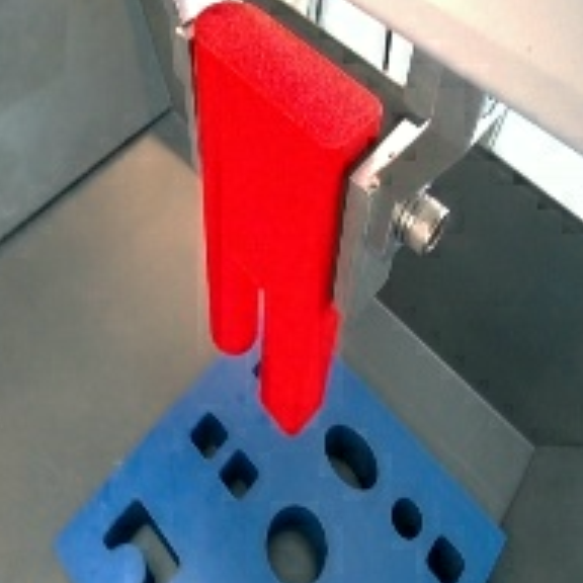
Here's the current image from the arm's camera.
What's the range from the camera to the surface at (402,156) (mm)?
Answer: I'd estimate 108 millimetres.
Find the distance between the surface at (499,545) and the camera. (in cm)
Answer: 34.3 centimetres from the camera.
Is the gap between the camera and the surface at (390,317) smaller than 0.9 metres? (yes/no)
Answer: yes
